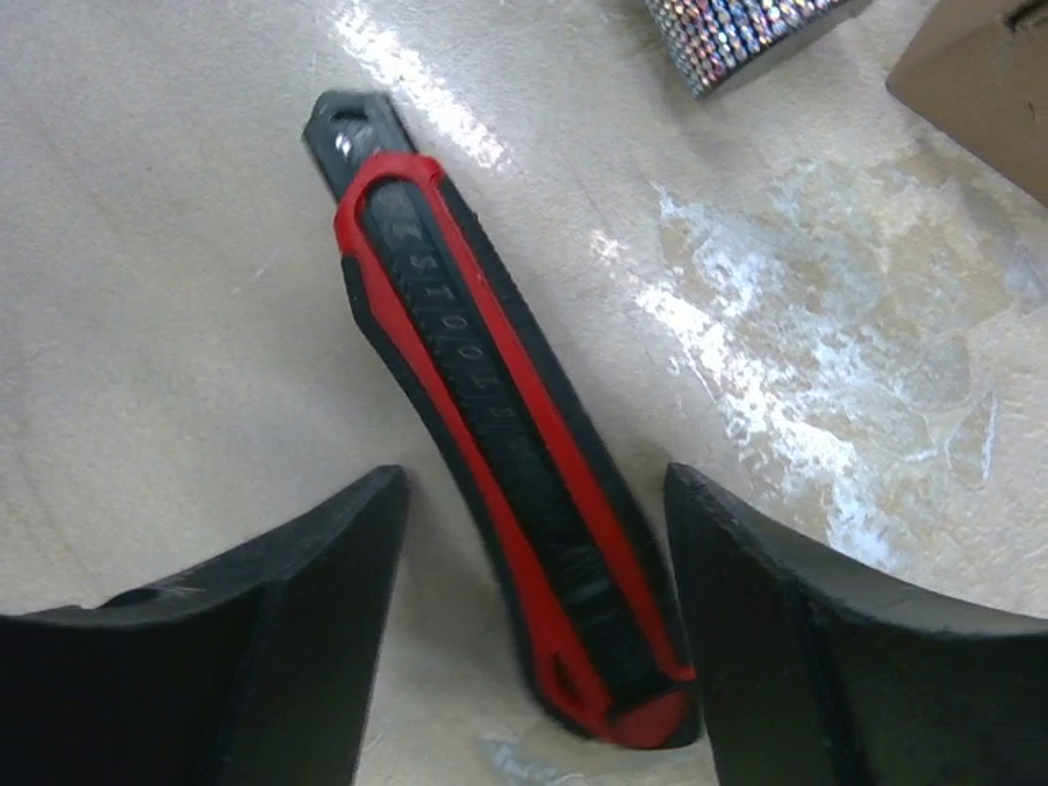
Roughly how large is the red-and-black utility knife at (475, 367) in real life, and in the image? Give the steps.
Physical size ≈ 16.1 cm
Edges: (346, 94), (656, 747)
Size in pixels = sqrt((656 - 346)^2 + (747 - 94)^2) = 723 px
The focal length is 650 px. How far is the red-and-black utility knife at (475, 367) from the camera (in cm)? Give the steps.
Distance from the camera = focal length * physical size / size in pixels = 650 * 16.1 / 723 = 14.5 cm
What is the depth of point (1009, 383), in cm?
14.8
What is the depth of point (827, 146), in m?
0.14
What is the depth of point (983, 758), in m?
0.05
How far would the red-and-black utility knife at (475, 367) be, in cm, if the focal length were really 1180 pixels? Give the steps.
Distance from the camera = focal length * physical size / size in pixels = 1180 * 16.1 / 723 = 26.3 cm
